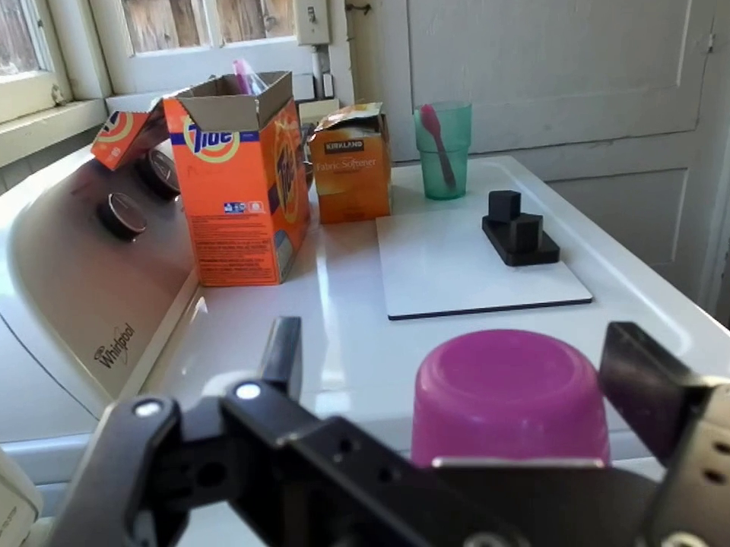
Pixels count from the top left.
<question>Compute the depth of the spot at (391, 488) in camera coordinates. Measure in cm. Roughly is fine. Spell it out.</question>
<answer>eight centimetres</answer>
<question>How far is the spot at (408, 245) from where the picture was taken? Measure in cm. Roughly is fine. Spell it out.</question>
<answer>seventy-two centimetres</answer>
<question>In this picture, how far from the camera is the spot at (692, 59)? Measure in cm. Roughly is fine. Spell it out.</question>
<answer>one hundred twenty-three centimetres</answer>
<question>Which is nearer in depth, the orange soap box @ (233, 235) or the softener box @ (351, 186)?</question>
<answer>the orange soap box</answer>
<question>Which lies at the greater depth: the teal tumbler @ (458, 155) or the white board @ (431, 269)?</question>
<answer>the teal tumbler</answer>
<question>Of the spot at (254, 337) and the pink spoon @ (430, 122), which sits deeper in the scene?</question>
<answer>the pink spoon @ (430, 122)</answer>
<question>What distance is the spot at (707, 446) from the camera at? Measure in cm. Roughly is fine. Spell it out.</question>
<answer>nine centimetres</answer>
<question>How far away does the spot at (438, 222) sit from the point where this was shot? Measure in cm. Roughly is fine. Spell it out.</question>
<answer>seventy-eight centimetres</answer>
